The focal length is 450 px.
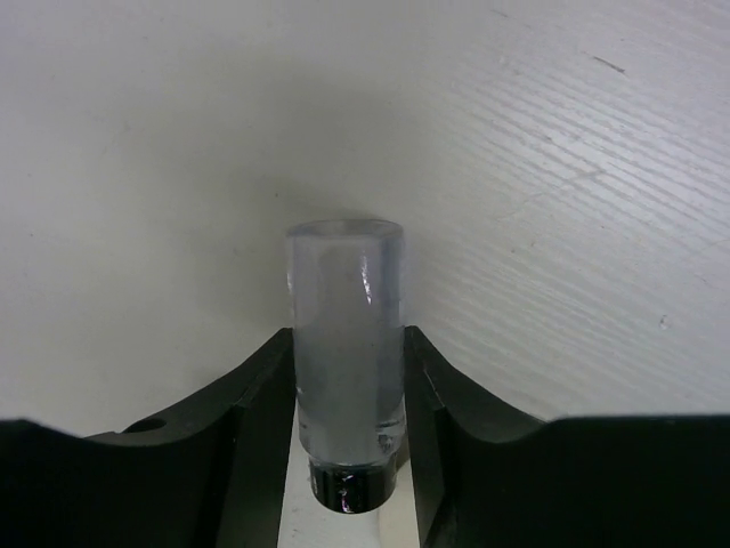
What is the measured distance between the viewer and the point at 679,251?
0.457 ft

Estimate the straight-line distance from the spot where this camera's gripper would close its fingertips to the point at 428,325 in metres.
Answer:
0.027

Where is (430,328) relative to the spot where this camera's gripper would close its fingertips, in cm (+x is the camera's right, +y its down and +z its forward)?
(2.7, -0.2, 0.7)

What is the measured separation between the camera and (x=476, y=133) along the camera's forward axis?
13.7 centimetres

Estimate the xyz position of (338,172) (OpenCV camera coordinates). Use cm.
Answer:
(-0.9, -3.4, 14.6)

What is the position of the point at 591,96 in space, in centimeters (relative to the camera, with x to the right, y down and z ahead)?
(6.6, -5.3, 13.1)

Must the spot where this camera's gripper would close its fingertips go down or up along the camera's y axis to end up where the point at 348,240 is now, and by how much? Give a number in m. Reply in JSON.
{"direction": "up", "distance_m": 0.029}

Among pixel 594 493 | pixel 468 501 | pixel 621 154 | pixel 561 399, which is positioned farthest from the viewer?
pixel 561 399

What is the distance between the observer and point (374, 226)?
0.140 m

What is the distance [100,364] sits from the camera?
17.8 cm

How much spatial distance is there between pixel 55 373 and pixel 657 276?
227 mm

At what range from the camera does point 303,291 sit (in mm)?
130

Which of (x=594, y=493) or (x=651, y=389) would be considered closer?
(x=594, y=493)

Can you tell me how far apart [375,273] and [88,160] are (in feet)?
0.363

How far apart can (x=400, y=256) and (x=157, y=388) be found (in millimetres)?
112

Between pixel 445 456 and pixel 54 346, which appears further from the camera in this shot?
pixel 54 346

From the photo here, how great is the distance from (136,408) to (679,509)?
0.635ft

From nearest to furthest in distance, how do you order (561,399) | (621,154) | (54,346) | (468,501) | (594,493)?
1. (594,493)
2. (468,501)
3. (621,154)
4. (561,399)
5. (54,346)

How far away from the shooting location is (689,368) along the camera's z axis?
0.149 m

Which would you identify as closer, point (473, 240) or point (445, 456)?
point (445, 456)

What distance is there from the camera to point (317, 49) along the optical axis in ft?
0.448

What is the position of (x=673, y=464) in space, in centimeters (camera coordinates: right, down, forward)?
(2.1, 1.3, 3.1)

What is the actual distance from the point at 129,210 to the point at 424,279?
0.349 ft

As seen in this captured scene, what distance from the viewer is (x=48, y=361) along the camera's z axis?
0.593ft

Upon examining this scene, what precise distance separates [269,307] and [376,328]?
49mm

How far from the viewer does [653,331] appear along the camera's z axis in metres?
0.147

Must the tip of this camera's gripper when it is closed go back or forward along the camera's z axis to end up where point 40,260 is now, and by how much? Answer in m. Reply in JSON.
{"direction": "forward", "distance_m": 0.019}
